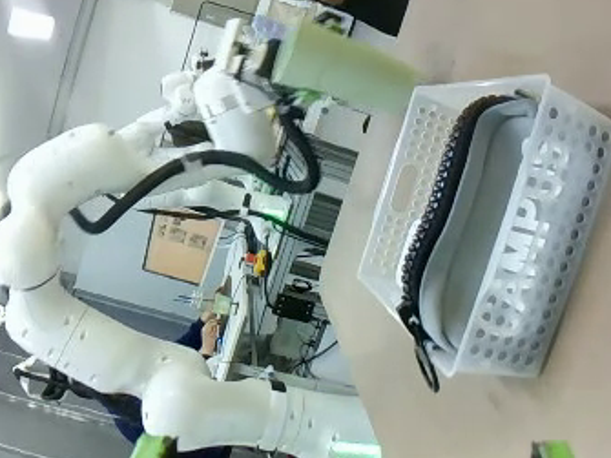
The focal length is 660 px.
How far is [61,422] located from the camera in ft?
11.026

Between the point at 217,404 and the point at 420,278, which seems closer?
the point at 420,278

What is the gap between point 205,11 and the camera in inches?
183.17

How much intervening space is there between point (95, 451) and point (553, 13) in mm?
3270

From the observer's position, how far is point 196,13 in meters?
4.649

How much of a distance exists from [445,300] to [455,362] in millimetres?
53

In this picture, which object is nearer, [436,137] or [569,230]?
[569,230]

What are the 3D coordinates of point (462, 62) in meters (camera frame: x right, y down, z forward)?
(0.186, -0.199, 0.756)

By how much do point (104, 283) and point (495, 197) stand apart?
13.746 feet

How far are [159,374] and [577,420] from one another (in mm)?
698

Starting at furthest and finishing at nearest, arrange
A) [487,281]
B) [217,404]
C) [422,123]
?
[217,404] → [422,123] → [487,281]

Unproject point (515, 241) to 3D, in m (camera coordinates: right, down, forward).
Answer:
(0.135, 0.008, 0.412)

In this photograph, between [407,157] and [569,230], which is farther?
[407,157]

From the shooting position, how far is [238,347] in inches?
87.95

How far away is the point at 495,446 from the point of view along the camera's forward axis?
475 mm

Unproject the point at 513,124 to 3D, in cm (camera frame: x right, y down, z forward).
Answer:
(14.7, -7.4, 45.0)

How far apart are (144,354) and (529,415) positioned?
659 millimetres

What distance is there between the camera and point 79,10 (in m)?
4.605

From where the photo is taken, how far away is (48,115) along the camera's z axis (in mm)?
4585

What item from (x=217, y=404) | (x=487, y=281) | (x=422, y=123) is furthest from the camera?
(x=217, y=404)

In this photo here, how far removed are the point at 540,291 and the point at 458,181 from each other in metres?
0.095

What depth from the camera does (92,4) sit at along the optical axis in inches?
181.74

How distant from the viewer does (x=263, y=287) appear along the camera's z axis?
2333 millimetres
